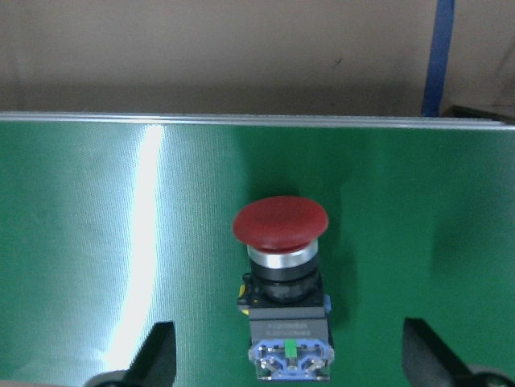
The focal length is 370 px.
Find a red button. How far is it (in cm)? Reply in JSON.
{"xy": [278, 223], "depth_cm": 14.6}
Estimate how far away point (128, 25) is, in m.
0.217
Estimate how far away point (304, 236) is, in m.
0.142
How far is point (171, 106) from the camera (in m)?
0.230
